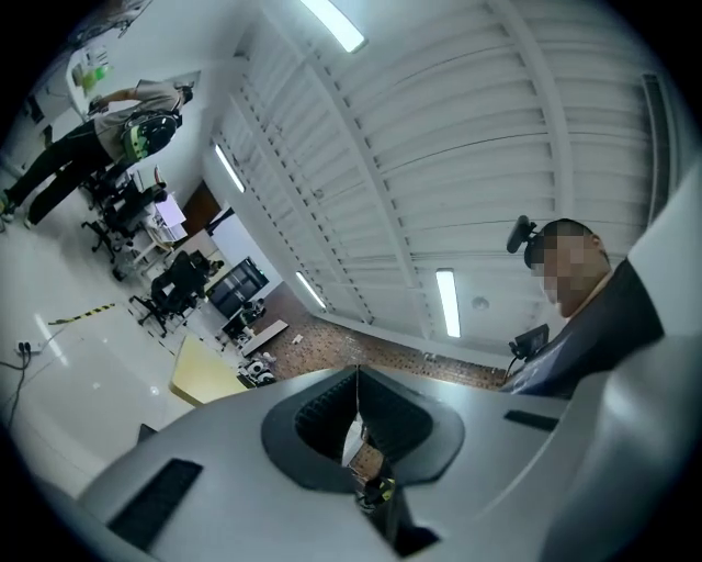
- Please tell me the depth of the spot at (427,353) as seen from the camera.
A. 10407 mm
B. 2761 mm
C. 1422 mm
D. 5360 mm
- B
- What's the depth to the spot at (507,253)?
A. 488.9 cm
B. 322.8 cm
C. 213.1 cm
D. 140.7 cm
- D
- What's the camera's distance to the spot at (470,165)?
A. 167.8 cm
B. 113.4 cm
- B
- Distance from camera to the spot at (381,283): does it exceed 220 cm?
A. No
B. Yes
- B
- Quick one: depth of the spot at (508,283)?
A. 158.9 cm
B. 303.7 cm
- A
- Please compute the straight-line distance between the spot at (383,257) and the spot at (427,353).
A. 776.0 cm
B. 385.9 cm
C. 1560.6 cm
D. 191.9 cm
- D
